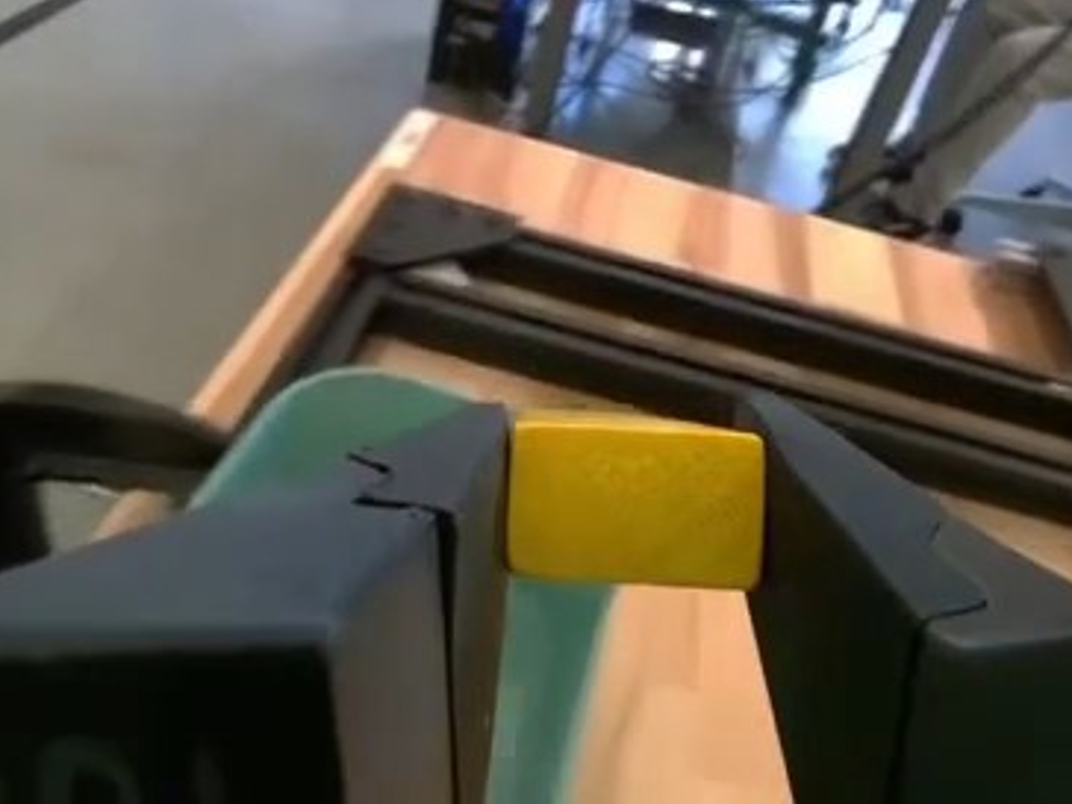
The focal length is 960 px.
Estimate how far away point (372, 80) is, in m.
2.42
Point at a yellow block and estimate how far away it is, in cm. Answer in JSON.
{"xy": [637, 499], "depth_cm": 9.4}
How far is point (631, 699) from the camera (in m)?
0.27
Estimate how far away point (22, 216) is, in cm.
173.2
